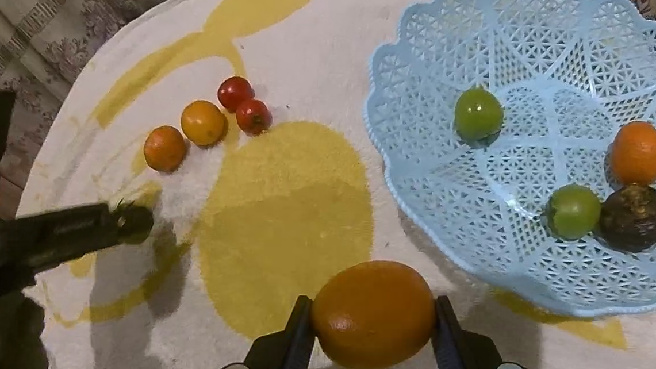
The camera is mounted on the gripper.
If a torch held at the camera lights two identical objects, which ends up lit more weakly, the small orange fruit at (372, 317) or the green fruit at (573, 213)?
The green fruit.
Would the horizontal pixel coordinate of the centre be smaller than that of the green fruit at (573, 213)?
Yes.
If a laser dot intended for the green fruit at (573, 213) fell on the small orange fruit at (372, 317), would the dot be off to the left or right of where it should be?
Left.
